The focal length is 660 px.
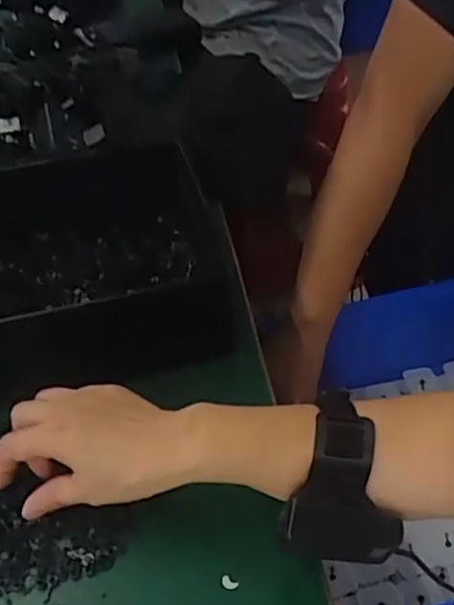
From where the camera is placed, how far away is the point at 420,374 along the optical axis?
871 mm

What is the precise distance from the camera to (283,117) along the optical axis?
119.7 centimetres

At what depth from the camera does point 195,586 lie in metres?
0.388

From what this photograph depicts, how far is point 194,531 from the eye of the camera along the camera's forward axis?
40.9cm

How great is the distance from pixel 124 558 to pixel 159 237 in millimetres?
288

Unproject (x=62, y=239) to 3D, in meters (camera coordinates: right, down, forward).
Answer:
(-0.142, -0.051, 0.600)

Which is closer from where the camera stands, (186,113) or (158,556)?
(158,556)

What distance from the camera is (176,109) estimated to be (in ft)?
3.205

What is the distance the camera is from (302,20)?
1.137m

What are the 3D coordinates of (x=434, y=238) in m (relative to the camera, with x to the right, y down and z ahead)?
(0.311, -0.093, 0.997)

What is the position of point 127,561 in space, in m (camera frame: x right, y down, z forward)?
(-0.063, 0.162, 0.401)

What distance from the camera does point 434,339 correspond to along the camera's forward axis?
848 mm

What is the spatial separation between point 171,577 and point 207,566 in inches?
0.92

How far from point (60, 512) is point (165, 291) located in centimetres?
16.0

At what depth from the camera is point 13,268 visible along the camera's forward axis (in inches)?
21.76

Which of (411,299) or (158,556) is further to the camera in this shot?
(411,299)

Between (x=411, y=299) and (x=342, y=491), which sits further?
(x=411, y=299)

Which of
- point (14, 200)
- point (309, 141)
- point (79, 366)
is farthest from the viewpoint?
point (309, 141)

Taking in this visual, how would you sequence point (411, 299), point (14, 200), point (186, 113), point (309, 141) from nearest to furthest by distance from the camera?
point (14, 200)
point (411, 299)
point (186, 113)
point (309, 141)

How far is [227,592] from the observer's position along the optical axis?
38.4cm

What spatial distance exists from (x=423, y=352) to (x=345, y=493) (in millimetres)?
517

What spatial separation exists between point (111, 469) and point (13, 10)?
27.42 inches

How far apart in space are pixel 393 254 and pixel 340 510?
0.698m
